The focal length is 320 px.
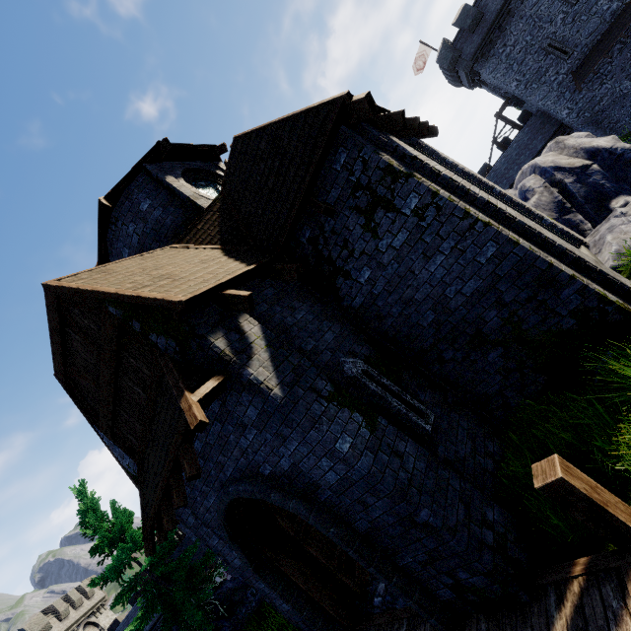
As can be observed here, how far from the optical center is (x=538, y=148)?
31078 millimetres

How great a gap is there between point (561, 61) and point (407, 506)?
3718 centimetres

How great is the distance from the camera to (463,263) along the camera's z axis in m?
5.44

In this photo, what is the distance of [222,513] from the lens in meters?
6.29

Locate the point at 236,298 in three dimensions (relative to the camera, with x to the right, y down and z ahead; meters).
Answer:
(-1.24, -0.27, 4.92)

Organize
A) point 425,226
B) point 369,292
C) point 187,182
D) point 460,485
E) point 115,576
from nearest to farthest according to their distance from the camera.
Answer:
point 460,485 < point 425,226 < point 369,292 < point 187,182 < point 115,576

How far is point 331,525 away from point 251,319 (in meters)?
3.45

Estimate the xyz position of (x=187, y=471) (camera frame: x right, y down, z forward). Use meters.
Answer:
(-1.78, 2.18, 4.41)

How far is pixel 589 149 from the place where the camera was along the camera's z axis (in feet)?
33.7

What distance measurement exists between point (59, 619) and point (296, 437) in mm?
45171

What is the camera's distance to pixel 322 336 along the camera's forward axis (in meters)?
6.07

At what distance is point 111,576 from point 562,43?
146ft

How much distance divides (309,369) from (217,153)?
998cm

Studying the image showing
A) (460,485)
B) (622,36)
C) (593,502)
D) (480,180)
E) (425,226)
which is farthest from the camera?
(622,36)

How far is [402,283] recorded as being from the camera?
6.07 meters

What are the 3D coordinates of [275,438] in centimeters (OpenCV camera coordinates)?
(-61, 186, 479)

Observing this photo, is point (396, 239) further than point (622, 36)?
No

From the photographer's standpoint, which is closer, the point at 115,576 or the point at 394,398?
the point at 394,398

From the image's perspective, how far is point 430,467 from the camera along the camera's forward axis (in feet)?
15.2

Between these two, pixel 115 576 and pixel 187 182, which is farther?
pixel 115 576

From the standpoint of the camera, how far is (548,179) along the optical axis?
35.4ft

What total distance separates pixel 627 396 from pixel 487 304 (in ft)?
7.21

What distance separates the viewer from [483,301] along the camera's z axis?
5555 mm
